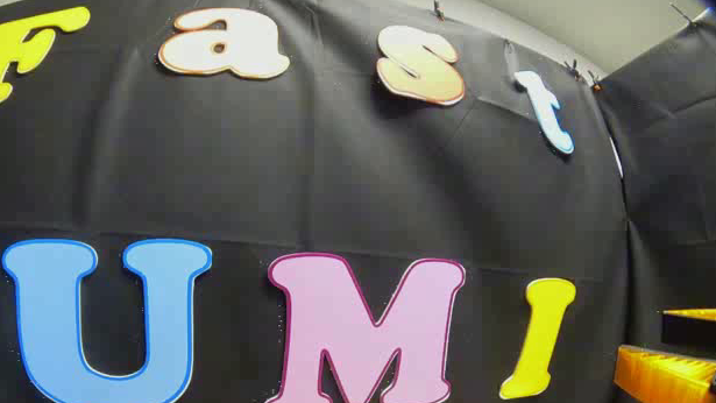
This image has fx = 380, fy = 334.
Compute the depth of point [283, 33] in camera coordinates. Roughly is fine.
71 cm

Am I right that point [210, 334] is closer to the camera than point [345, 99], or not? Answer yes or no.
yes

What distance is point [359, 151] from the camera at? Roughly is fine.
66 cm

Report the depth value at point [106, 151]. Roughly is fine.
49 cm

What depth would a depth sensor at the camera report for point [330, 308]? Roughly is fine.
56 cm

